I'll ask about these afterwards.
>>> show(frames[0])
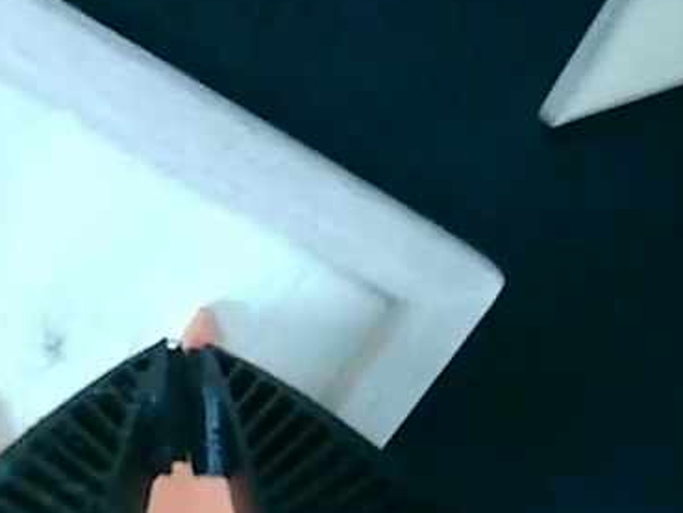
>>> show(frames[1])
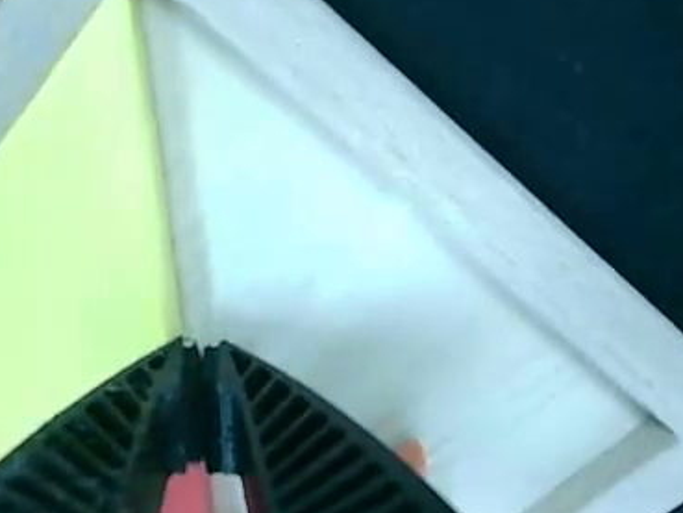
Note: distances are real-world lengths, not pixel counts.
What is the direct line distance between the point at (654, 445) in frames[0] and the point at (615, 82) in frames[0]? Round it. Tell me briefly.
Close to 6 cm.
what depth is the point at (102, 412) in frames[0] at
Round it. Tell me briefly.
11 cm or so.
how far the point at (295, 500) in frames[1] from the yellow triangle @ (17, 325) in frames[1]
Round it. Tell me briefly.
roughly 6 cm
